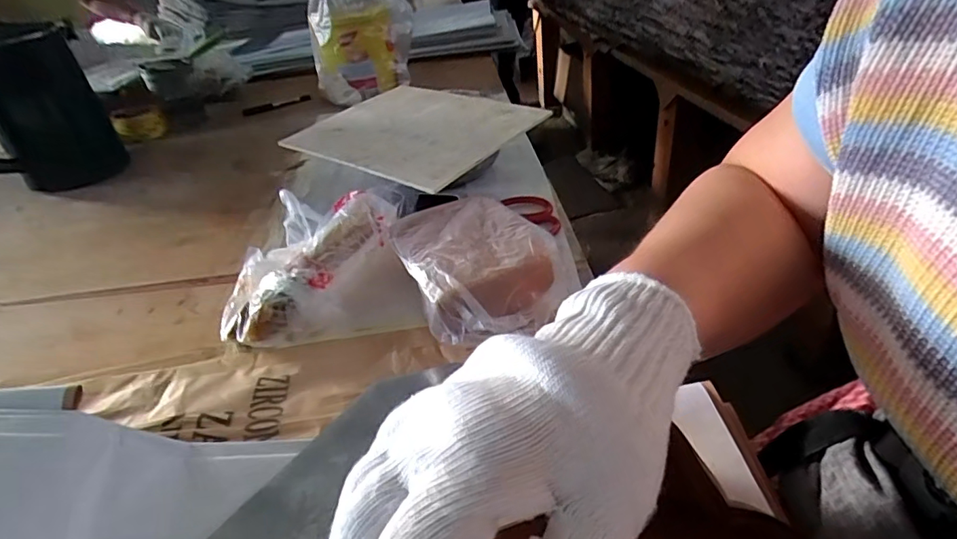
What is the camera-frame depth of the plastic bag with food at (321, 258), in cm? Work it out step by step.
Opposite edges: (220, 321), (425, 321)
Real size across the view ≈ 21.0 cm
Size in the image = 425 - 220 = 205 px
Focal length ≈ 520 px
Depth = focal length × real size / size in the image = 520 × 21.0 / 205 = 53.3 cm
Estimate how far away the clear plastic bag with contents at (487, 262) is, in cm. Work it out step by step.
Opposite edges: (395, 251), (560, 251)
Real size across the view ≈ 15.9 cm
Size in the image = 560 - 395 = 165 px
Depth = focal length × real size / size in the image = 520 × 15.9 / 165 = 50.1 cm
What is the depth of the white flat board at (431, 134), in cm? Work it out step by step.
Opposite edges: (279, 144), (550, 112)
Real size across the view ≈ 36.5 cm
Size in the image = √((550 - 279)² + (144 - 112)²) = 273 px
Depth = focal length × real size / size in the image = 520 × 36.5 / 273 = 69.5 cm
